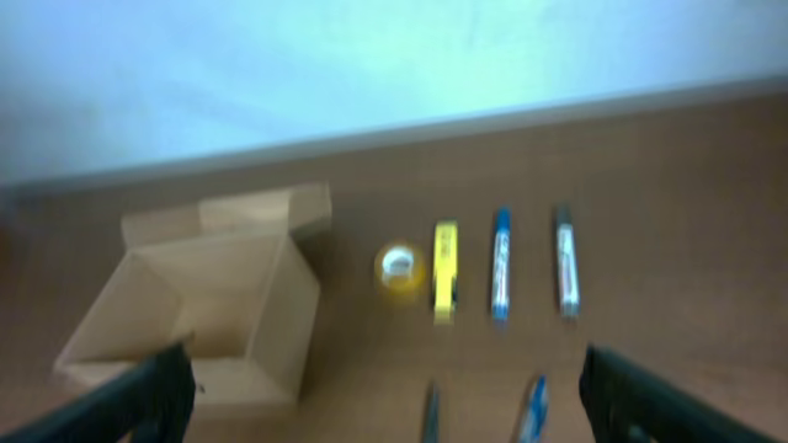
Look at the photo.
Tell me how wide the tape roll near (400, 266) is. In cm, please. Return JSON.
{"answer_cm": 5.7}

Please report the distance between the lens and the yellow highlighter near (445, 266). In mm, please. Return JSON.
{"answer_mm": 436}

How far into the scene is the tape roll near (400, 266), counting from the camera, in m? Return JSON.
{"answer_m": 0.453}

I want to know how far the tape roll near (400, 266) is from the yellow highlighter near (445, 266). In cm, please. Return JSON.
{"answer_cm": 5.1}

